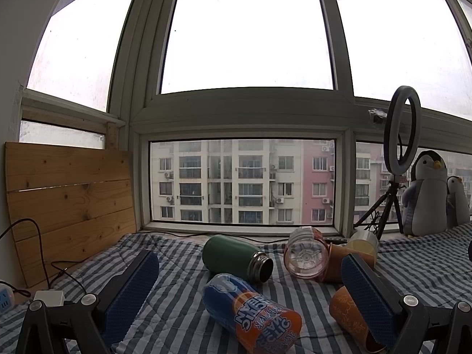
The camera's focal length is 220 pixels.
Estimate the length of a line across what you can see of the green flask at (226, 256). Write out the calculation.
Actual span ~ 13.6 cm
Opposite edges: (201, 251), (273, 267)
Span in the image = sqrt((273 - 201)**2 + (267 - 251)**2) = 74 px
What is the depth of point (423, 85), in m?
0.635
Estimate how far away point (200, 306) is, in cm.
29.0
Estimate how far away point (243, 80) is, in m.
0.662
